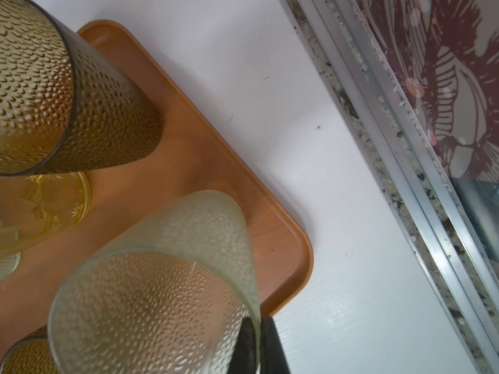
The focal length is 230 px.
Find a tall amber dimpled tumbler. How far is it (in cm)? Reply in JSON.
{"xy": [38, 107], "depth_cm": 14.5}
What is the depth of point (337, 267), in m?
0.196
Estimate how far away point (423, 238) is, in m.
0.204
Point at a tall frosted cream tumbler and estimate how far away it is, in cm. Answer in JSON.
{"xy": [135, 324], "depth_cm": 11.2}
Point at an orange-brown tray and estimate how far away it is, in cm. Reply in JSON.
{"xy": [193, 162], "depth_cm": 19.9}
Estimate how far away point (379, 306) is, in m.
0.195
